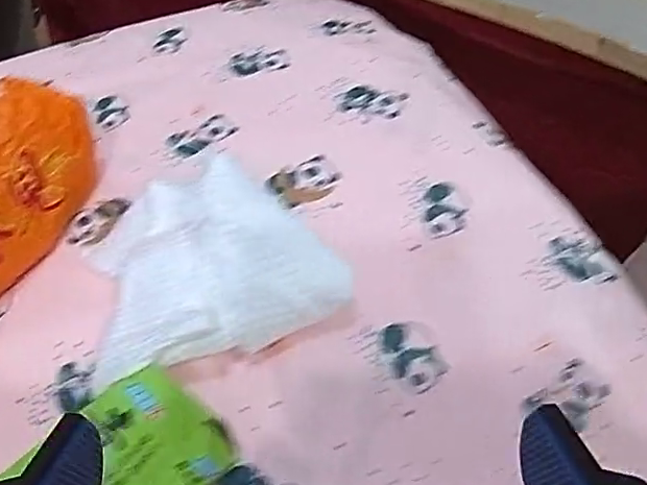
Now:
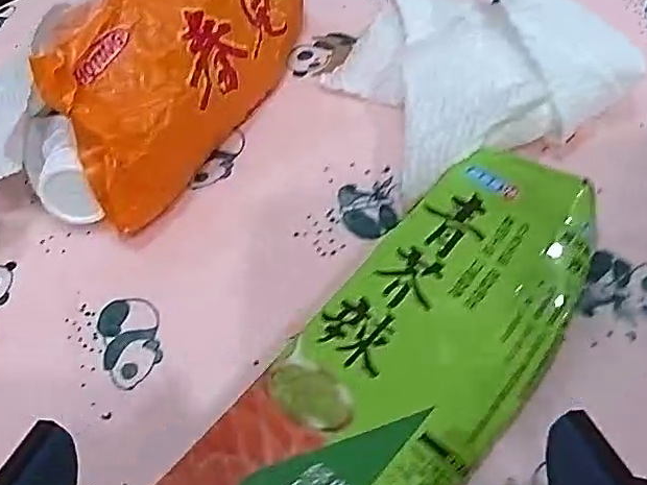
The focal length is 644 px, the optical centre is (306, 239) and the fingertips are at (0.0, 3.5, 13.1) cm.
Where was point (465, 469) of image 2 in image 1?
out of view
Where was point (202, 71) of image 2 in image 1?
out of view
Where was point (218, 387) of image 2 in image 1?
out of view
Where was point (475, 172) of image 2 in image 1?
[133, 390]
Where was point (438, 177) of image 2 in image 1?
[111, 384]
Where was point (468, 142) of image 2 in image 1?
[143, 357]
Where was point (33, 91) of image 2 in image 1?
out of view
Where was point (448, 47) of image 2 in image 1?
[169, 251]
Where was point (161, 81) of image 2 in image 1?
out of view
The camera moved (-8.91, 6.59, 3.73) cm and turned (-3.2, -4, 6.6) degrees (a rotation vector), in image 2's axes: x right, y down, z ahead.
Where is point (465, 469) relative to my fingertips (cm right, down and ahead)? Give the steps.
Match in image 1: out of view, so can't triangulate
Depth by eye ≈ 14.1 cm
Right of the camera ≈ 3.7 cm
Down from the camera ≈ 5.4 cm
Offset = (right, down, depth) − fingertips = (3.7, 5.4, 14.1) − (0.0, 3.5, 13.1) = (3.7, 1.9, 1.0) cm
Between the fingers? no
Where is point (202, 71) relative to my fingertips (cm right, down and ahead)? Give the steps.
Match in image 1: out of view, so can't triangulate
Depth by eye ≈ 21.3 cm
Right of the camera ≈ -3.6 cm
Down from the camera ≈ -5.8 cm
Offset = (right, down, depth) − fingertips = (-3.6, -5.8, 21.3) − (0.0, 3.5, 13.1) = (-3.6, -9.3, 8.2) cm
Between the fingers? no
